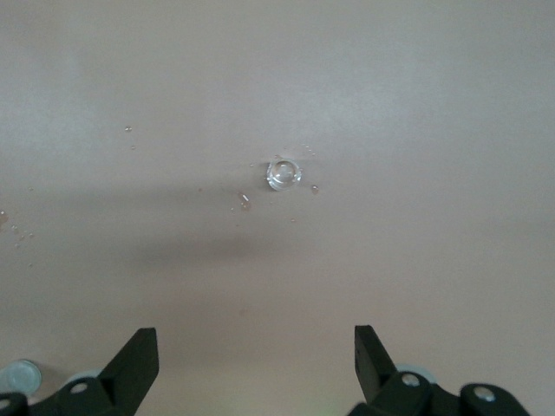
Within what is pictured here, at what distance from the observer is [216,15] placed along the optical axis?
0.521m

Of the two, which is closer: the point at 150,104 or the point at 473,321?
the point at 150,104

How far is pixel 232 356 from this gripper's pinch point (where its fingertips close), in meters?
0.531

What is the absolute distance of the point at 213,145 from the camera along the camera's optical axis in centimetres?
56.1

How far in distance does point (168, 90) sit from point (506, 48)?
542 millimetres

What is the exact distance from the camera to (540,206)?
0.575 m

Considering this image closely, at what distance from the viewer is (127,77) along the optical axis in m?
0.541

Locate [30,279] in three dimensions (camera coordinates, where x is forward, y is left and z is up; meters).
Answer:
(0.613, 0.459, -0.130)

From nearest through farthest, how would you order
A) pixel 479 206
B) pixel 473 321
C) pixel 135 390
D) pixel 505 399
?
pixel 505 399, pixel 135 390, pixel 479 206, pixel 473 321

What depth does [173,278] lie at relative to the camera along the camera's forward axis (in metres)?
0.608

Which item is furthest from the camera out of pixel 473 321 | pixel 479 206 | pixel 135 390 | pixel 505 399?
pixel 473 321

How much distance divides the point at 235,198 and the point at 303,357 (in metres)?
0.332

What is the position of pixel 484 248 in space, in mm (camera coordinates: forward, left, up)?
(592, -364, -70)

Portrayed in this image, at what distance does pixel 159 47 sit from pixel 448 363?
0.766 meters

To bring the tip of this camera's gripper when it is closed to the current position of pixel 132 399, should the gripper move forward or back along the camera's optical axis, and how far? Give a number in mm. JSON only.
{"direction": "back", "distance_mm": 37}

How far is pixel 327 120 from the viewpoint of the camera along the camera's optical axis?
21.67 inches

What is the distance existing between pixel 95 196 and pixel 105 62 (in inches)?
8.73

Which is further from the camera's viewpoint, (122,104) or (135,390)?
(122,104)

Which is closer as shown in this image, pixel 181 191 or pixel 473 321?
pixel 181 191

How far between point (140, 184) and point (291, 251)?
28.6 cm

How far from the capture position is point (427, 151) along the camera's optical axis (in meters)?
0.559

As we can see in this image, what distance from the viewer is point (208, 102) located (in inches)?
21.54

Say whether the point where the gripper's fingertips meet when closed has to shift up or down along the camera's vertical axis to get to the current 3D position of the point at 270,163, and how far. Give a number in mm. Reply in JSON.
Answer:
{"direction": "up", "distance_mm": 137}

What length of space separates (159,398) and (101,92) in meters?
0.579

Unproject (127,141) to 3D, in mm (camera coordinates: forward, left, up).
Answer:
(561, 257, 113)

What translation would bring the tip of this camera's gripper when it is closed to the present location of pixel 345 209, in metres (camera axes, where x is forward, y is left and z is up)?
(0.416, -0.124, 0.060)

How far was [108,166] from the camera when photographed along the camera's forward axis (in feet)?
1.870
